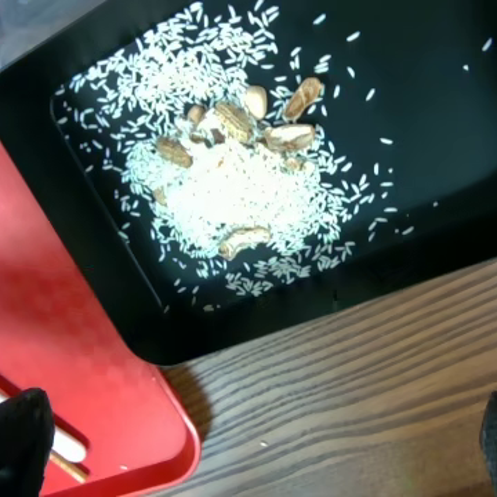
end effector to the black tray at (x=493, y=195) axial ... 16.6 cm
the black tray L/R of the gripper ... right
